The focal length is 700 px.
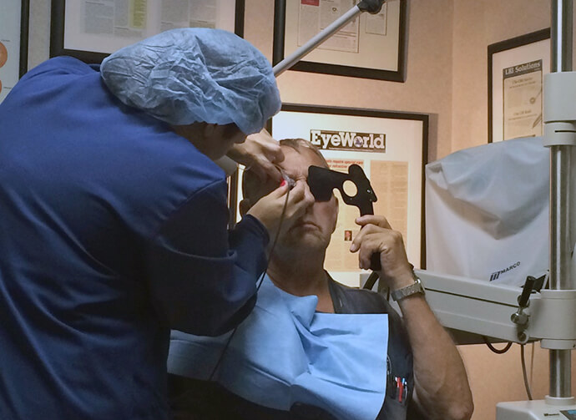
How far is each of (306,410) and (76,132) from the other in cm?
70

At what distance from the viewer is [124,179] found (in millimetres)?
1024

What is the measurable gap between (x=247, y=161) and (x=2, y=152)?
492 mm

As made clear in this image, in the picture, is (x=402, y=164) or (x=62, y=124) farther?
(x=402, y=164)

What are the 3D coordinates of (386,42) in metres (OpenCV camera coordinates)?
(0.37, -0.63, 2.65)

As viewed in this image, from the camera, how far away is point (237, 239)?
4.00ft

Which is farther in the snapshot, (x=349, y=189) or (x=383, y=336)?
(x=349, y=189)

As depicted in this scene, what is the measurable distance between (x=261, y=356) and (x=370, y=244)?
36cm

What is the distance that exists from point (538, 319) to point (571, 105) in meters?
0.43

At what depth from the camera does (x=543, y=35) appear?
2.35m

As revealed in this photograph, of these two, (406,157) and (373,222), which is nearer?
(373,222)

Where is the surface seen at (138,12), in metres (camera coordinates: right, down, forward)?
(-0.49, -0.64, 2.30)

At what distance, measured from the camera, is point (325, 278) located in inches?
69.0

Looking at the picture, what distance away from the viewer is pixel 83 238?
105 centimetres

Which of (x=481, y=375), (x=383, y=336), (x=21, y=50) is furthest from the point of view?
(x=481, y=375)

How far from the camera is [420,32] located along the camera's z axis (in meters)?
2.75

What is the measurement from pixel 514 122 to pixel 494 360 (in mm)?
855

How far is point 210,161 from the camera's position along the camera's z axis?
1.07 meters

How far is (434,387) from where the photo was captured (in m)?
1.52

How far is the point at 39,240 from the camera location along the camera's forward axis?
3.45 ft

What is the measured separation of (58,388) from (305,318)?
1.99 feet

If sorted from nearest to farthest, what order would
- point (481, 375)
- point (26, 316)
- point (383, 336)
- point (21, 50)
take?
point (26, 316), point (383, 336), point (21, 50), point (481, 375)

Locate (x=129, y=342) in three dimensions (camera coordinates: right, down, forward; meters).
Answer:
(-0.25, 0.21, 1.11)
